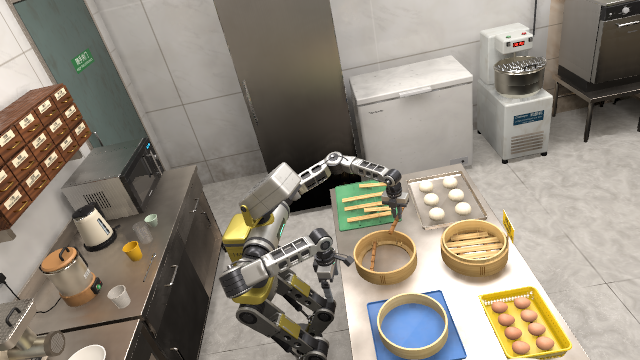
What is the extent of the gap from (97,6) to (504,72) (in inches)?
132.52

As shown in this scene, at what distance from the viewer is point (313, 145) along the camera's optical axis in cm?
327.4

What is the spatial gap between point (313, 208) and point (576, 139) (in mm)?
2370

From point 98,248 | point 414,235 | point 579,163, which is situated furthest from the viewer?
point 579,163

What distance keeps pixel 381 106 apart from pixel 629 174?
193.1cm

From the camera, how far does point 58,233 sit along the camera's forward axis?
2.461 m

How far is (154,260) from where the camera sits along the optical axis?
221.4cm

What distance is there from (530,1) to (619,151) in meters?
1.433

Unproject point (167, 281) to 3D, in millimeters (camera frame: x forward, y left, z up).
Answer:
(2241, 798, -531)

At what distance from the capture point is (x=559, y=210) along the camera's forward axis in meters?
3.060

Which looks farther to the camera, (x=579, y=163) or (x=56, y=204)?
(x=579, y=163)

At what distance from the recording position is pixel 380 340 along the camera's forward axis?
5.110ft

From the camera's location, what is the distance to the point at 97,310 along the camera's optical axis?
1990 mm

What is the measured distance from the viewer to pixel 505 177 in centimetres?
349.5

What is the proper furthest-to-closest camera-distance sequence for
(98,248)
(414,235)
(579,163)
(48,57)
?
(579,163) > (48,57) > (98,248) > (414,235)

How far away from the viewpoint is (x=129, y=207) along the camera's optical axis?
2.565 m

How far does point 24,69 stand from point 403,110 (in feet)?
8.236

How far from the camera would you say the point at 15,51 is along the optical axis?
240.8 centimetres

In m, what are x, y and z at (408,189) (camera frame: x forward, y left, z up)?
(2.245, -0.464, -0.050)

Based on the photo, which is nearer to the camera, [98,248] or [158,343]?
[158,343]

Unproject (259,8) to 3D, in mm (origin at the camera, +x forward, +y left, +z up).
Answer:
(2721, 384, 1090)

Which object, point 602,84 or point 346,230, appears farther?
point 602,84

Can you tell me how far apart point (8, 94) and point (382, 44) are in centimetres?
271.7
